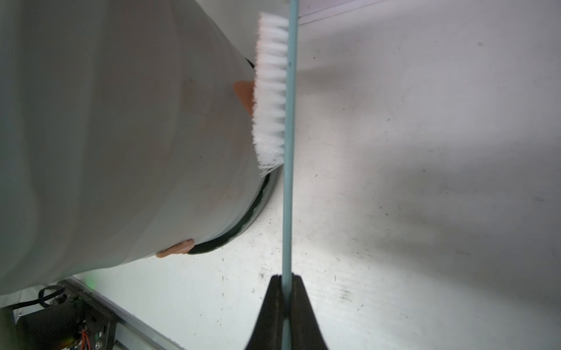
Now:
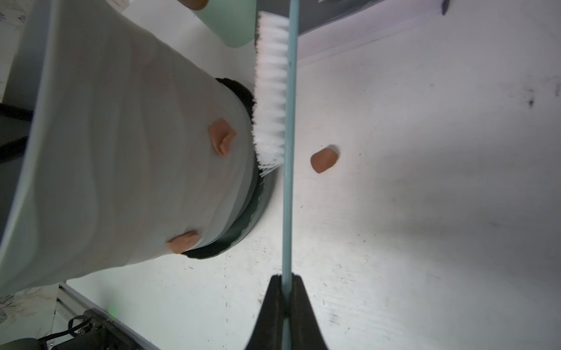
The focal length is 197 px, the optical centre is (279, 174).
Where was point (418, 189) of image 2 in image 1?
[454, 159]
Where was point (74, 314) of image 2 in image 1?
[46, 285]
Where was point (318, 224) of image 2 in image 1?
[335, 195]
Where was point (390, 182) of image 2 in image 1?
[422, 151]
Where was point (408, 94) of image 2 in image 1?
[451, 54]
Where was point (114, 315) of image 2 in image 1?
[92, 286]
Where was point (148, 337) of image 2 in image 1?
[132, 311]
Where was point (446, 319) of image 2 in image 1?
[473, 298]
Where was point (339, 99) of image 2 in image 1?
[368, 57]
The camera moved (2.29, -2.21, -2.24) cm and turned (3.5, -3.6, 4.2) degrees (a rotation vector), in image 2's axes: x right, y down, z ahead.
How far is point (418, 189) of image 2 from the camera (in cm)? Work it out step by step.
Match in image 1: (454, 159)
Lens distortion: small
Corrected for the turn = (454, 159) rotated by (-3.5, 3.6, -4.2) degrees = (475, 157)
Parallax in x = 475 − 418 = 57 px
Pixels from centre = 475 − 279 = 196 px
Depth = (focal length × move right − pixels from centre × move ahead) / parallax = (197 × 2.29 − 196 × (-2.24)) / 57 = (451.13 − (-439.04)) / 57 = 890.17 / 57 = 15.6 cm
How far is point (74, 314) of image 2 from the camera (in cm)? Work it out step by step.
Match in image 1: (46, 285)
Lens distortion: small, but non-square pixels can throw off triangulation
Depth by eye ≈ 43.4 cm
